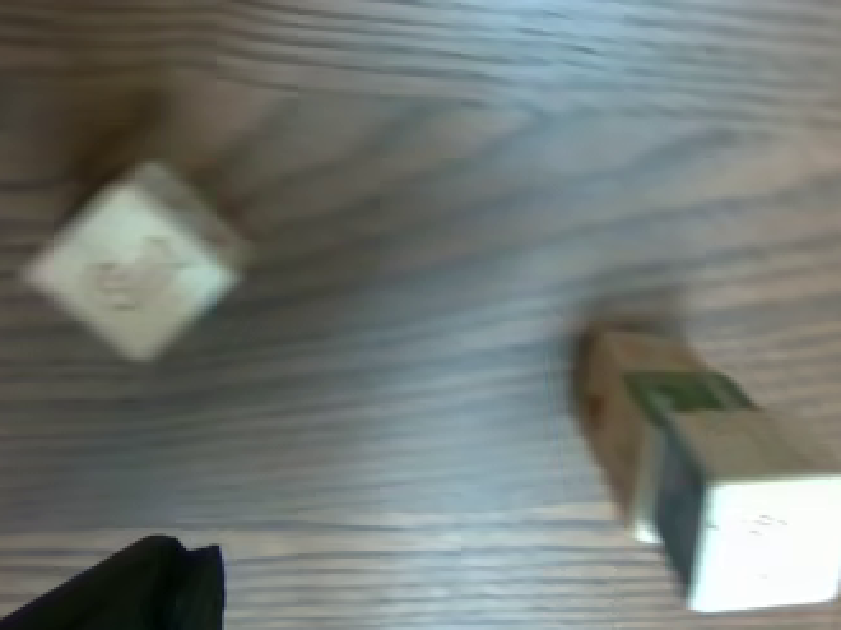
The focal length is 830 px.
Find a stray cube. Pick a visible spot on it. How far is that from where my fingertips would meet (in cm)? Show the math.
Where the fingertips would meet: pixel (538, 585), depth ≈ 9.5 cm
Stray cube: pixel (143, 261), depth ≈ 17.5 cm
Ahead = object depth - fingertip depth = 17.5 - 9.5 = 8.0 cm
Right of the fingertips ≈ -8.5 cm
Down from the fingertips ≈ -4.0 cm
Straight-line distance = √(ahead² + right² + down²) = √(8.0² + (-8.5)² + (-4.0)²) = 12.3 cm
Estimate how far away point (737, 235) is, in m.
0.237
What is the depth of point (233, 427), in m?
0.224
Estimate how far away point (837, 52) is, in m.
0.224
